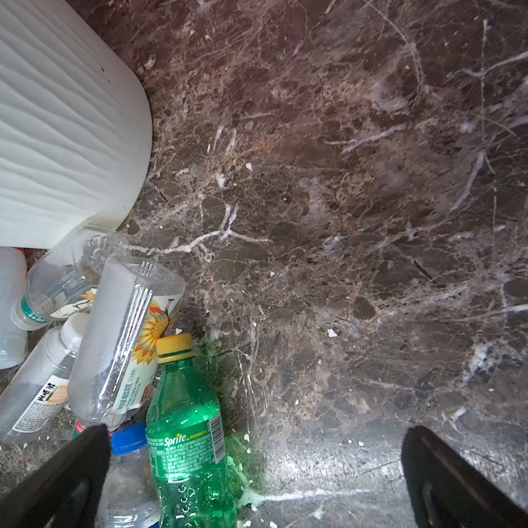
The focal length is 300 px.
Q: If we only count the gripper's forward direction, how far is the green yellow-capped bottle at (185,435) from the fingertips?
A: Approximately 8.4 centimeters
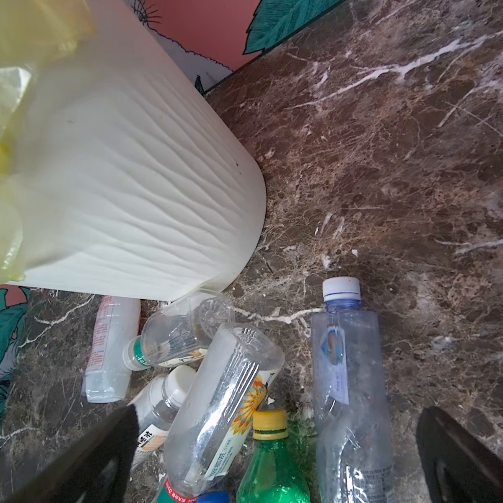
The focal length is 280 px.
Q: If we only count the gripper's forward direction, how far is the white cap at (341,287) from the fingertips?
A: Approximately 14.0 centimeters
